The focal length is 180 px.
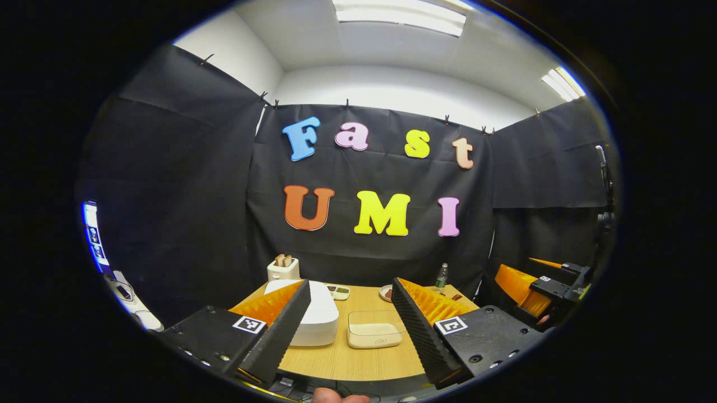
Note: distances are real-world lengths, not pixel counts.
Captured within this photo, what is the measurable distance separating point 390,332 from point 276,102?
168.5 centimetres

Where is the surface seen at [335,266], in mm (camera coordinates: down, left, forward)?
(441, 132, 1044)

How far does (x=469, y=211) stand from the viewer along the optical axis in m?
1.042

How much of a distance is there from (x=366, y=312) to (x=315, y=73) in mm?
2052

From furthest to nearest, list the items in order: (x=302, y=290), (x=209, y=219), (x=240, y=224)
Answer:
(x=240, y=224)
(x=209, y=219)
(x=302, y=290)

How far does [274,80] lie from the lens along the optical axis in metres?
1.115

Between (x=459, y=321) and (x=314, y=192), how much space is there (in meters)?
1.079

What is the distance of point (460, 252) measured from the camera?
1.015 meters

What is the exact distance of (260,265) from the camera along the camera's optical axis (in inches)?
39.73

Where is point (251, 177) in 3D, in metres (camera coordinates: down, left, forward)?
(-0.197, 0.691, 1.020)

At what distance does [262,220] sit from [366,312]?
0.850m

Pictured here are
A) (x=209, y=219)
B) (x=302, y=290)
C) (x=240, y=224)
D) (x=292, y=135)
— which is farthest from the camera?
(x=292, y=135)

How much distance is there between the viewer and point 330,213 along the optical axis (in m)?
1.084

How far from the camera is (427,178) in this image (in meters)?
1.098

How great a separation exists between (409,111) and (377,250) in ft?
3.796

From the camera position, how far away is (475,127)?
3.660 feet

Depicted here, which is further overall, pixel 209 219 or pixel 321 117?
pixel 321 117

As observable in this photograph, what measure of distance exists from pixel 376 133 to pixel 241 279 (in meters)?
1.428

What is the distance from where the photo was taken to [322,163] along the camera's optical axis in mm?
1098

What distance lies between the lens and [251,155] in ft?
3.361

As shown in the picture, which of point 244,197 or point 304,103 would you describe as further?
point 304,103

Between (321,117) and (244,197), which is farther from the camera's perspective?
(321,117)

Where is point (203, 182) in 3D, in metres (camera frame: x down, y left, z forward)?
(-0.124, 0.800, 0.673)
